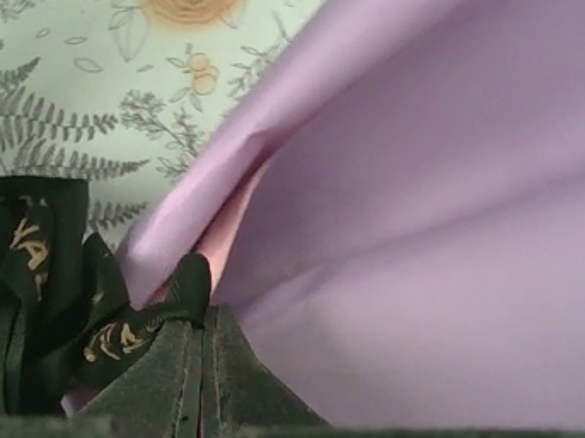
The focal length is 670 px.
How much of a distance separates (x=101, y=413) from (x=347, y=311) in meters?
0.132

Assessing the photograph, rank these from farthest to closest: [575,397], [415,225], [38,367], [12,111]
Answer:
[12,111]
[415,225]
[575,397]
[38,367]

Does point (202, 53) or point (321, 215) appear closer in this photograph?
point (321, 215)

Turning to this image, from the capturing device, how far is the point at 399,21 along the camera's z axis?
0.616ft

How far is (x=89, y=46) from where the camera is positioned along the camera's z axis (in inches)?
10.82

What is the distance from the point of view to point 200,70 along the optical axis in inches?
10.72

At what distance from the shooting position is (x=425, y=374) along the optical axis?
206 millimetres

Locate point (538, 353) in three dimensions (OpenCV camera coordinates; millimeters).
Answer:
(72, 40, 206)

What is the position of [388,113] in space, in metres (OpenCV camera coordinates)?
(0.032, -0.037, 0.238)

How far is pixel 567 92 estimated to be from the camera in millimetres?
243

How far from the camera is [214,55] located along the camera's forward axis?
0.275 meters

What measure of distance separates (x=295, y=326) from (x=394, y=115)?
0.083 m

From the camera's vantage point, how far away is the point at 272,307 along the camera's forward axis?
0.694ft

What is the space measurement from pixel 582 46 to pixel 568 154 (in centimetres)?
3.8

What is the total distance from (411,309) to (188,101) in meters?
0.123

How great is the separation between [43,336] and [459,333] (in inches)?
4.79

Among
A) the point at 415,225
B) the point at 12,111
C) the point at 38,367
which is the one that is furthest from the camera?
the point at 12,111

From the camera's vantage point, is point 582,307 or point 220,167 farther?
point 582,307

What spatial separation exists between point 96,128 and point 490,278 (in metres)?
0.158

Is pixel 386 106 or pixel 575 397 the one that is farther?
pixel 386 106

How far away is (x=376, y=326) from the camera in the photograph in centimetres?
20.8

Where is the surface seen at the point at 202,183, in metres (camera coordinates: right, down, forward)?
(-0.025, -0.010, 0.182)

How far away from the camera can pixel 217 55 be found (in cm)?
27.5
